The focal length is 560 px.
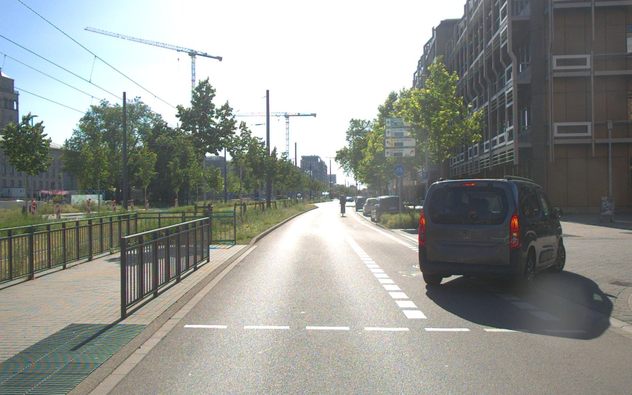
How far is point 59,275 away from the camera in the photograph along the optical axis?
35.1 feet

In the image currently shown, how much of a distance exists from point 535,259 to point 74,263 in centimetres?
968

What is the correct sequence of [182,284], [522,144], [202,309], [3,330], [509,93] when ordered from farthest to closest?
[509,93] → [522,144] → [182,284] → [202,309] → [3,330]

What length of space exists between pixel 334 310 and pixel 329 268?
13.6ft

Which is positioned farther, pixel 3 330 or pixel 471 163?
pixel 471 163

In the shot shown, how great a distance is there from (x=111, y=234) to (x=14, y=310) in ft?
24.3

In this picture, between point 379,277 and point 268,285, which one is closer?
point 268,285

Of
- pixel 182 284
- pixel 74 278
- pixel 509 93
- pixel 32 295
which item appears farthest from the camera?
pixel 509 93

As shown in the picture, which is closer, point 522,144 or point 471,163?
point 522,144

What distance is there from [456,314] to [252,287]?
337 cm

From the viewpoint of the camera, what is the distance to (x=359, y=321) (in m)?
6.81

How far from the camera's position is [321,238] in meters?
19.6

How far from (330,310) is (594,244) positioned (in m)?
12.0

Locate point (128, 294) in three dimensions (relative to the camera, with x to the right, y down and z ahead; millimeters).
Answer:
(-2817, 1382, 8339)

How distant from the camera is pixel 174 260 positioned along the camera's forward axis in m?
9.23

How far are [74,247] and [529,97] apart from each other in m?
33.3

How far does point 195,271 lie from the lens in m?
10.7

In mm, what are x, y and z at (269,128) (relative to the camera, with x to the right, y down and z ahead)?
(-3847, -5408, 45482)

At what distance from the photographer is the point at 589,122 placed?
3454 cm

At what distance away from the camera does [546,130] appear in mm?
35872

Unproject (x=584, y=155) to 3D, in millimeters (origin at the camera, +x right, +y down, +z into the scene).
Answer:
(17216, -2581, 35617)

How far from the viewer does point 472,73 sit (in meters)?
50.2

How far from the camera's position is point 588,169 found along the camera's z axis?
35616 millimetres
